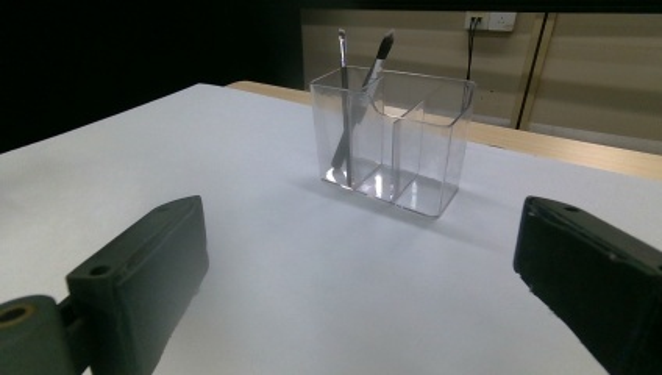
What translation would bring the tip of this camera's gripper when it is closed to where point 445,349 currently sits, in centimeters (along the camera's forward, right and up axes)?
(8.1, 5.7, -8.6)

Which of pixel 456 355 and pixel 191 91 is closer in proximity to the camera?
pixel 456 355

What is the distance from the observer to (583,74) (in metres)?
1.16

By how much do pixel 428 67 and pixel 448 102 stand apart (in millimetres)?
1283

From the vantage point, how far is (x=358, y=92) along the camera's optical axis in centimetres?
26.6

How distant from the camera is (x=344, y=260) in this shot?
256 mm

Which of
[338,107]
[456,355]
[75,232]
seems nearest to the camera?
[456,355]

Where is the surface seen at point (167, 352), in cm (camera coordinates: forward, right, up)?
(20.5, -9.9, -10.1)

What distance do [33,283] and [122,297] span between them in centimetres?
28.4

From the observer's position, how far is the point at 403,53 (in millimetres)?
1477

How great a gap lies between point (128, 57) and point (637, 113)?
1556 mm

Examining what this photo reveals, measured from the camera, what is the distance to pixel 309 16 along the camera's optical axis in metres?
1.64

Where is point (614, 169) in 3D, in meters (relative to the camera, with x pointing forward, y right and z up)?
(0.355, 0.299, 0.018)

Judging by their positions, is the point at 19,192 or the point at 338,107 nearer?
the point at 338,107

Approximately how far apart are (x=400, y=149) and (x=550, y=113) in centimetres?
130.3

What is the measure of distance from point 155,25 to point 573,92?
1.38 m

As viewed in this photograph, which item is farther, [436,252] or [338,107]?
[338,107]

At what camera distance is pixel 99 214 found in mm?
328

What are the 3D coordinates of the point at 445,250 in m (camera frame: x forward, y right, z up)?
(0.254, 0.086, -0.048)

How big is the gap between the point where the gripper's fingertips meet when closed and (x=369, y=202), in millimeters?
201

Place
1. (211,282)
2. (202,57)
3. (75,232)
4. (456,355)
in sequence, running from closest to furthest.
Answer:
(456,355), (211,282), (75,232), (202,57)

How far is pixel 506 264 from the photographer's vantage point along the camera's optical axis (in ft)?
0.78

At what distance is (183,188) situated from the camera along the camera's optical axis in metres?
0.36

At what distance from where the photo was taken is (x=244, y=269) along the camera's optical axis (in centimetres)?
25.6

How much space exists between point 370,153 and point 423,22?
1293 mm

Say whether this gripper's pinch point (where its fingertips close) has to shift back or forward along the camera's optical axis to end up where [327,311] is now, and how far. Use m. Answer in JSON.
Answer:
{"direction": "forward", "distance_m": 0.108}

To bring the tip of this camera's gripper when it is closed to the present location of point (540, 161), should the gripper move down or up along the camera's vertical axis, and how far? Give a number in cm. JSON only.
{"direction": "up", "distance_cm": 3.2}
